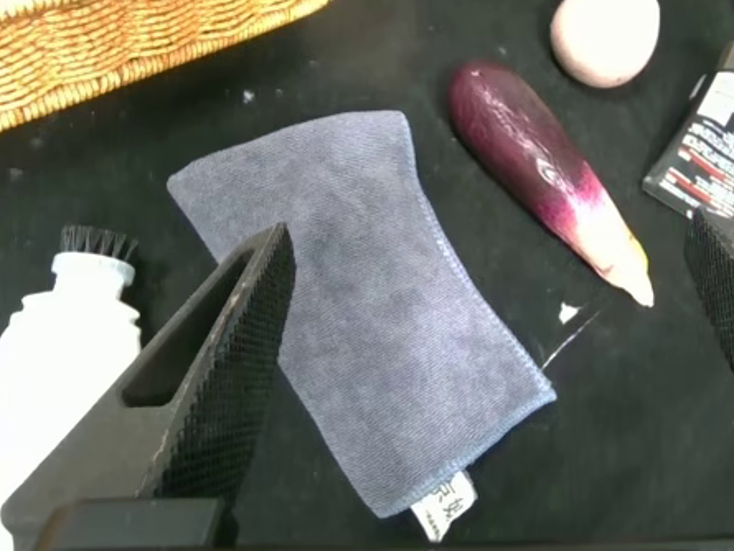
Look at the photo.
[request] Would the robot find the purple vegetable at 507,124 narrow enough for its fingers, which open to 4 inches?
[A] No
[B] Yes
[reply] B
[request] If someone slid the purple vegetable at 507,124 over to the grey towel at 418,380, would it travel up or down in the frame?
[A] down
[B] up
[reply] A
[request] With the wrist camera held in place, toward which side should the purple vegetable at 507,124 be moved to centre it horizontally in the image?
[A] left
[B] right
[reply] A
